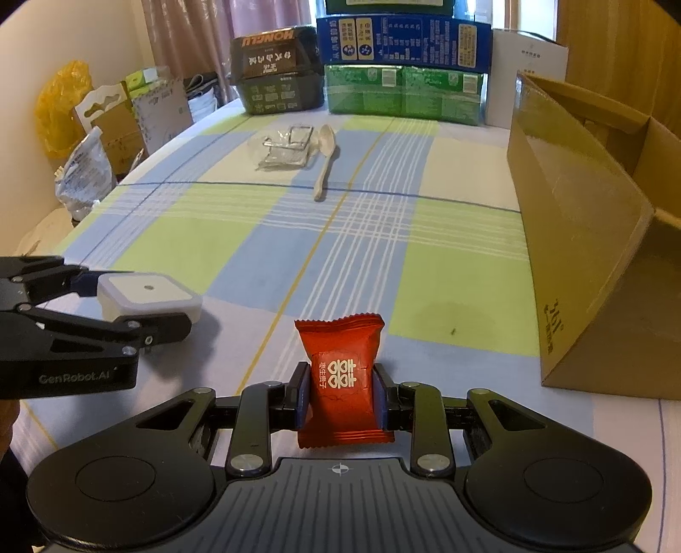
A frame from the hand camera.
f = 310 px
the surface at column 473, row 58 depth: 35.3 centimetres
closer to viewer the surface at column 277, row 333 vs the surface at column 199, row 195: The surface at column 277, row 333
distance the surface at column 473, row 58 to the surface at column 413, row 283: 40.2 centimetres
spatial distance the surface at column 199, row 195 to the surface at column 605, row 263: 39.9 centimetres
farther from viewpoint the surface at column 605, row 263 vs the surface at column 264, row 421: The surface at column 605, row 263
